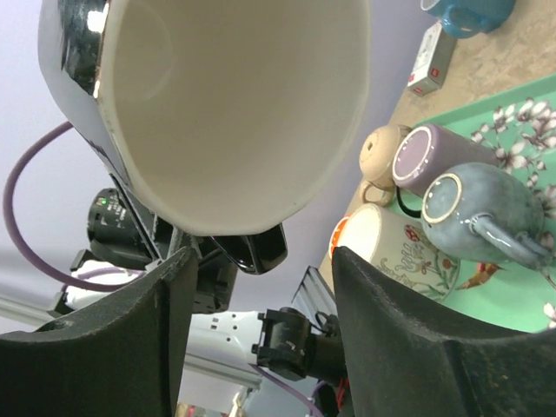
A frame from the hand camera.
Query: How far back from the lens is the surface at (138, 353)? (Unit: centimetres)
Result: 8.0 cm.
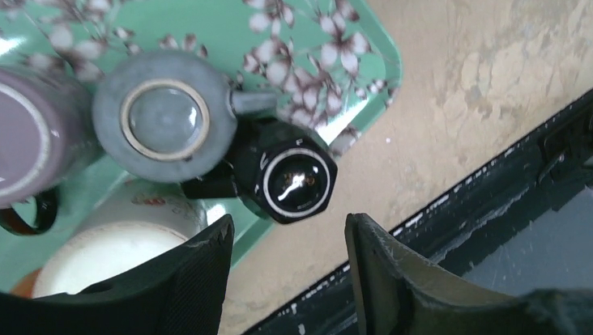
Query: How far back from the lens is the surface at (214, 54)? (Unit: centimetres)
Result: 31.0 cm.
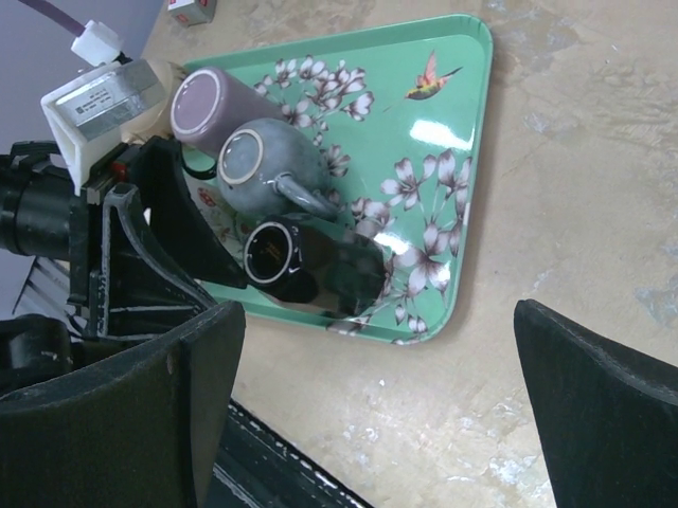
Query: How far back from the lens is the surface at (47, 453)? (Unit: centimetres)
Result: 6.6 cm.
